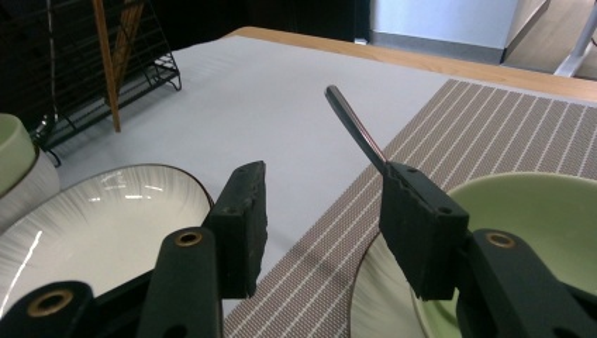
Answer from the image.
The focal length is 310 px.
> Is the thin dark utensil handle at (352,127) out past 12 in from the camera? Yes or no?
No
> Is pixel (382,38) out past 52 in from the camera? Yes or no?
Yes
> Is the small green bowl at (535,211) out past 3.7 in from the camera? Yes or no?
Yes
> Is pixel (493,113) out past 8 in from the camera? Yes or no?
Yes
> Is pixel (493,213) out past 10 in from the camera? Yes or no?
No
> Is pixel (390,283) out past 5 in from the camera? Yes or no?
Yes
